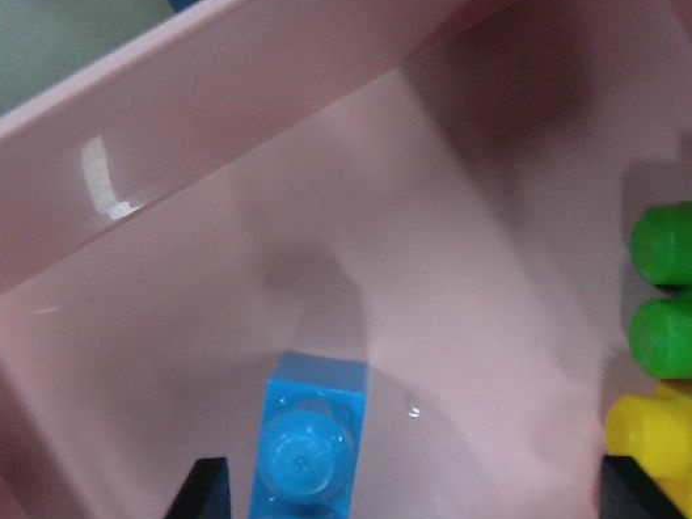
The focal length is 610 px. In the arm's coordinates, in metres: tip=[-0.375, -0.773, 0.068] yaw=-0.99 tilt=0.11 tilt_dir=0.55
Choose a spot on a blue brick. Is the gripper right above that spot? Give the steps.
Blue brick: pixel (316, 396)
Going straight down, the gripper lands at: (404, 397)
Error right in the image ≈ -0.029 m
Error up in the image ≈ 0.010 m
Image right, in the arm's axes = (cos(yaw), sin(yaw)) = (cos(-0.99), sin(-0.99)) = (0.549, -0.836)
Image up, in the arm's axes = (-sin(yaw), cos(yaw)) = (0.836, 0.549)
Move = error right × image right + error up × image up = -0.029 × (0.549, -0.836) + 0.010 × (0.836, 0.549) = (-0.008, 0.030) m
Target = tip + move = (-0.375, -0.773) + (-0.008, 0.030) = (-0.383, -0.743) m
Length of the move = √((-0.008)² + 0.030²) = 0.031 m
Lined up (within 0.02 m)? 0.031 ≥ 0.02, so no
